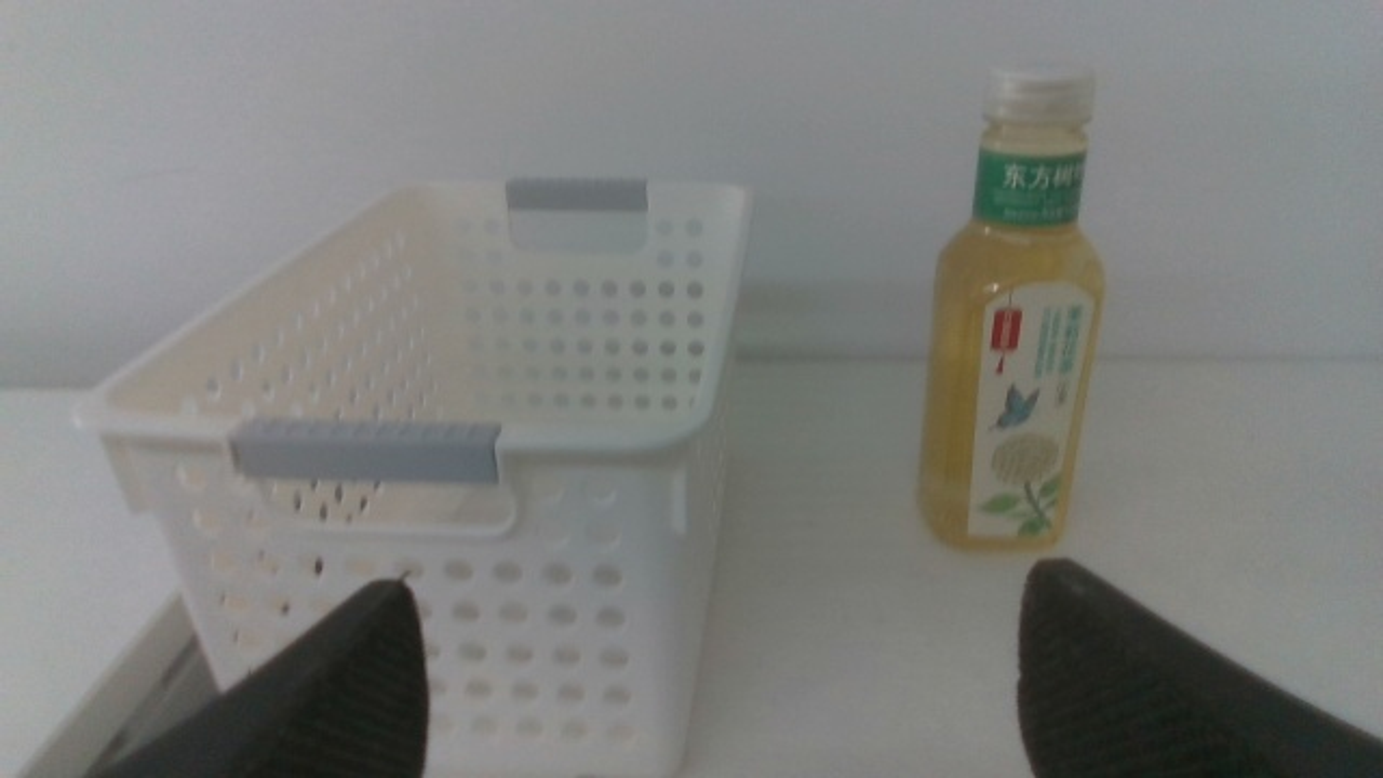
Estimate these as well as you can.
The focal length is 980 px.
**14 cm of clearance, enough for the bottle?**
Yes

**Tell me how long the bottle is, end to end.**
20.3 cm

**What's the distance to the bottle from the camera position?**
37.0 cm

